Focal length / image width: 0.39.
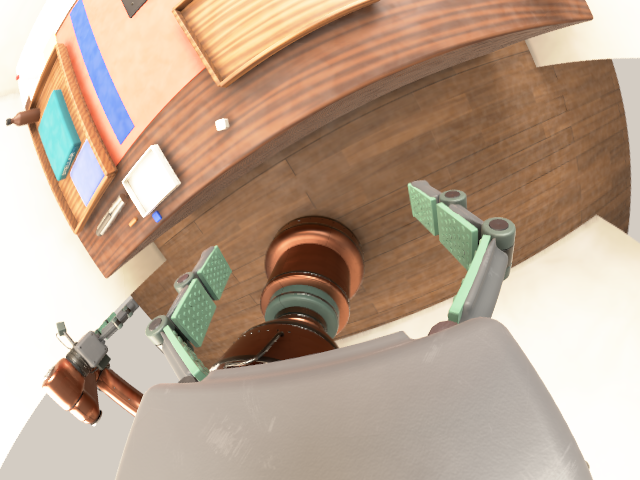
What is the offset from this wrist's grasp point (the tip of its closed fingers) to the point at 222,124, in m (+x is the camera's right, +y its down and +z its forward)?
(-0.193, -0.227, 0.276)

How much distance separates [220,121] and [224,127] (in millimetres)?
16

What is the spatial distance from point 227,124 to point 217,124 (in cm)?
2.1

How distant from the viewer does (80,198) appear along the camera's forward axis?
0.56 m

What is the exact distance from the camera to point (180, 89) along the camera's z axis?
42.9 centimetres

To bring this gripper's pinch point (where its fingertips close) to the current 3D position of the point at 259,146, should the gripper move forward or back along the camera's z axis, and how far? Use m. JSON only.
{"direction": "forward", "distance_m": 0.316}

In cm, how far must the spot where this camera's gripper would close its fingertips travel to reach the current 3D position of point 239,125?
40.8

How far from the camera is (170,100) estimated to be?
1.448 feet

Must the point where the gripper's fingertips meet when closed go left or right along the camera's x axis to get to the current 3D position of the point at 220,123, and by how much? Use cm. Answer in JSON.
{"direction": "left", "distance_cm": 19.8}

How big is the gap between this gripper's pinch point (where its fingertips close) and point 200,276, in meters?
0.08

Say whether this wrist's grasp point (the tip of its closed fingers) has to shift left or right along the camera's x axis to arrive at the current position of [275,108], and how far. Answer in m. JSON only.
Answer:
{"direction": "left", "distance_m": 0.083}

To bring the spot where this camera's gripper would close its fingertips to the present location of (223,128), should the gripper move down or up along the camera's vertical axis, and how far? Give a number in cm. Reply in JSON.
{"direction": "up", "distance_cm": 22.0}

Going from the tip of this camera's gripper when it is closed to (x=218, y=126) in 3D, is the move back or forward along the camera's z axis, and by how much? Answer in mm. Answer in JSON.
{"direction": "forward", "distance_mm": 279}

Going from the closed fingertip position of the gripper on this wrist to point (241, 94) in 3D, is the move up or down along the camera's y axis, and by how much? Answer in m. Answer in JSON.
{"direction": "up", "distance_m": 0.289}

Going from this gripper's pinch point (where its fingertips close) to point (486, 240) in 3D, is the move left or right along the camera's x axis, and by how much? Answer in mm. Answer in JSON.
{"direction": "right", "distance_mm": 70}

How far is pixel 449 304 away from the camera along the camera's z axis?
55.83 inches

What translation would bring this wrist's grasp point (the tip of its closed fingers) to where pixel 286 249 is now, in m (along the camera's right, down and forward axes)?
(-0.155, 0.052, 1.018)

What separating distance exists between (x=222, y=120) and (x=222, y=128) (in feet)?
0.06

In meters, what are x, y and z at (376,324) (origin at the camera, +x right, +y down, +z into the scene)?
(0.382, 0.572, 1.609)

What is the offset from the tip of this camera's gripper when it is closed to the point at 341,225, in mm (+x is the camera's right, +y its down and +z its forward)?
(112, -66, 1088)
